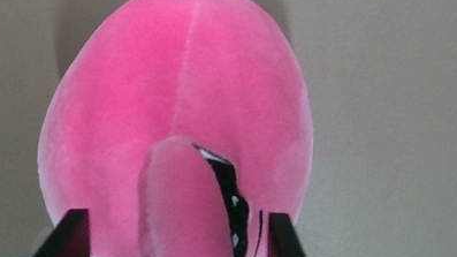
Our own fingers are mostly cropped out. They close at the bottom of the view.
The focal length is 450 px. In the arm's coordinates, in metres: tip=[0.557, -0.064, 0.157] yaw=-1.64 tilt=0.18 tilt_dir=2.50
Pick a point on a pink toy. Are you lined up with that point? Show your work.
Pink toy: pixel (165, 151)
Spot straight below the gripper: (177, 250)
Gap right in the picture ~ -0.001 m
Gap up in the picture ~ 0.045 m
Picture right, in the arm's axes = (cos(yaw), sin(yaw)) = (cos(-1.64), sin(-1.64)) = (-0.069, -0.998)
Picture up, in the arm's axes = (-sin(yaw), cos(yaw)) = (0.998, -0.069)
Move = gap right * picture right + gap up * picture up = -0.001 * (-0.069, -0.998) + 0.045 * (0.998, -0.069) = (0.045, -0.002) m
New position = tip + move = (0.557, -0.064) + (0.045, -0.002) = (0.602, -0.066) m
Distance to move = sqrt(0.045**2 + (-0.002)**2) = 0.045 m
Lined up (within 0.02 m)? 0.045 >= 0.02, so no
